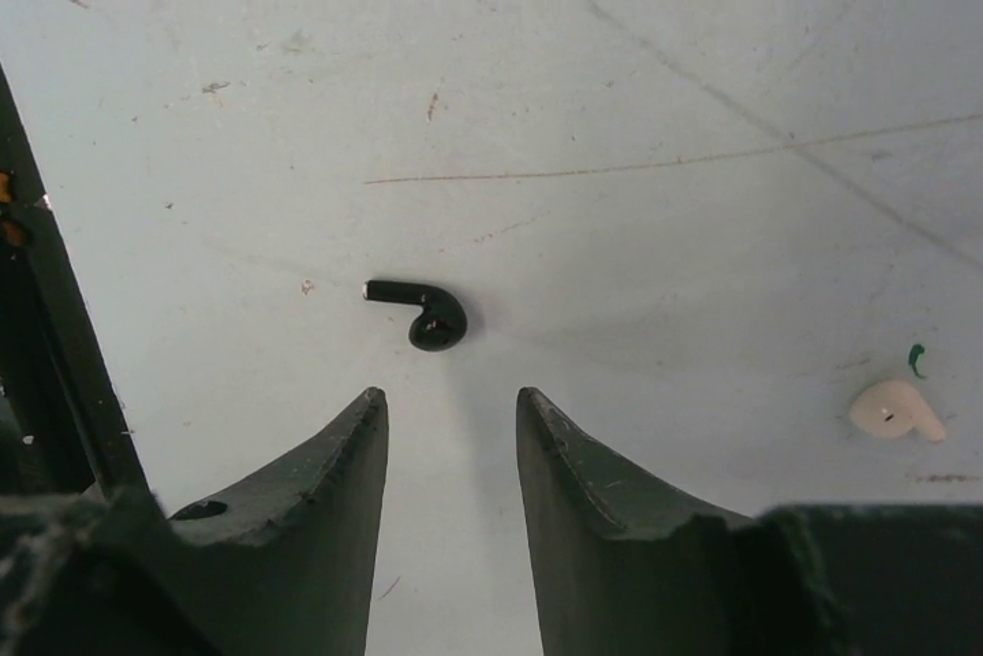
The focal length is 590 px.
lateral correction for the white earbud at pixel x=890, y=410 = Right.
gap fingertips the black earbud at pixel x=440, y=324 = 1.2 inches.
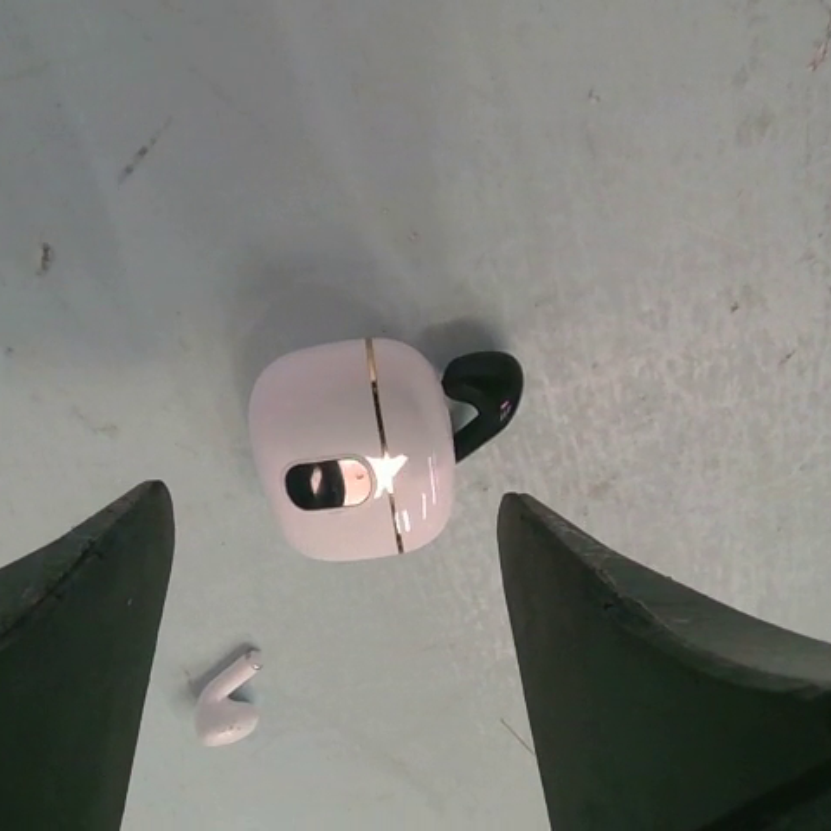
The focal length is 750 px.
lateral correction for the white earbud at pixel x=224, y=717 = Left.
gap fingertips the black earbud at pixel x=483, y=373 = 1.9 inches.
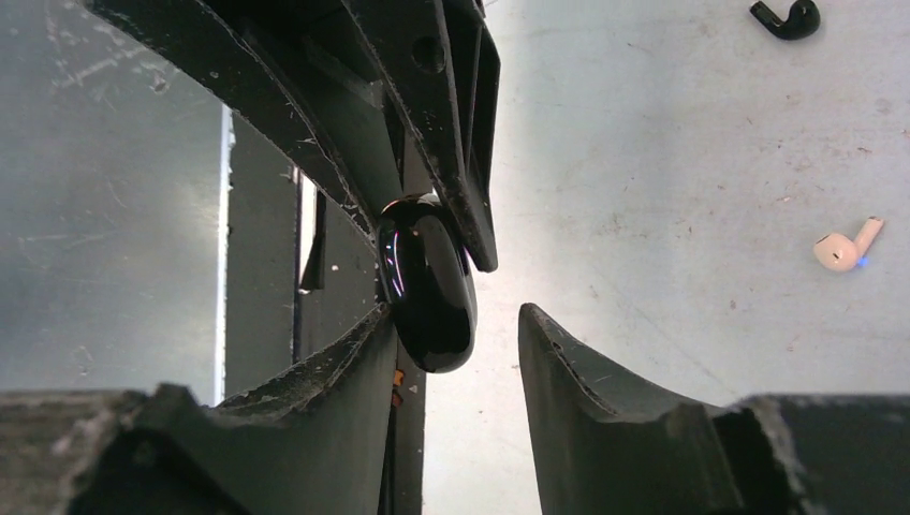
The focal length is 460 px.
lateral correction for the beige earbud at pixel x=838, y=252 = Right.
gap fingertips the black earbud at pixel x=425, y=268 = 1.1 inches.
